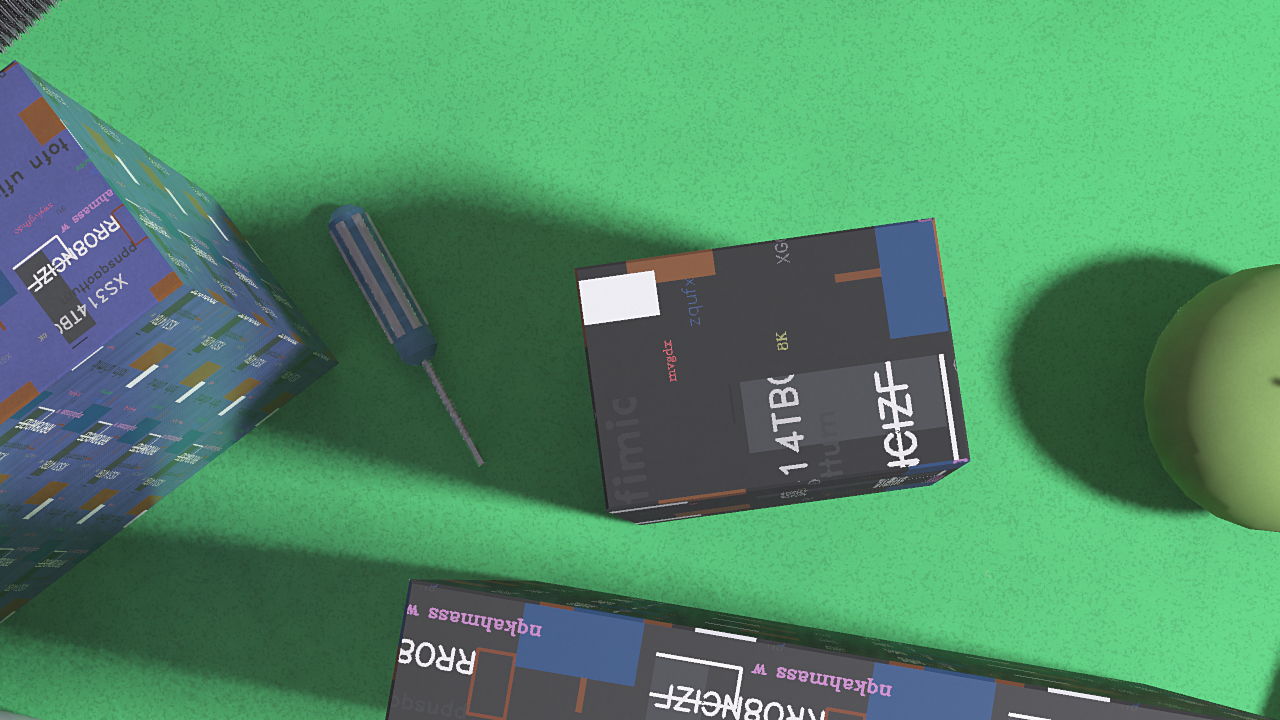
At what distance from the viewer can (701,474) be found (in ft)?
2.12

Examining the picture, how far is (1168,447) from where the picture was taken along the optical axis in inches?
29.63

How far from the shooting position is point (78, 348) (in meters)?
0.60

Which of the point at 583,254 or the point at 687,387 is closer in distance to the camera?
the point at 687,387

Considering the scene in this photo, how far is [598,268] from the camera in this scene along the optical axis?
0.65 meters

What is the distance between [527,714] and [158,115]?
0.37 meters

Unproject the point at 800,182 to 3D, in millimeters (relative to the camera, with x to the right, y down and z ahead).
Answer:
(53, -58, 815)

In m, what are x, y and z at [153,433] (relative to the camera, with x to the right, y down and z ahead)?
(-0.141, 0.021, 0.722)

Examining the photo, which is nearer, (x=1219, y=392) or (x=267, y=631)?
(x=1219, y=392)

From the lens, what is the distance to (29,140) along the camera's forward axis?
60.5 centimetres

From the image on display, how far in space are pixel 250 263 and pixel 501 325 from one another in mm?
87

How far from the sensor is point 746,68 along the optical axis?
2.687ft

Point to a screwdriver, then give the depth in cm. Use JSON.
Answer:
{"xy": [392, 302], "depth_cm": 80.5}

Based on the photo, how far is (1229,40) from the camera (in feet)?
2.66

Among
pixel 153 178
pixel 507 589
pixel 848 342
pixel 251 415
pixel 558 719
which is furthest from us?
pixel 251 415

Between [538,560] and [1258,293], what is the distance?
243 mm

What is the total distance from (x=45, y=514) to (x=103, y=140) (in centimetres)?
12.4

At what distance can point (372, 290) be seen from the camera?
2.644ft
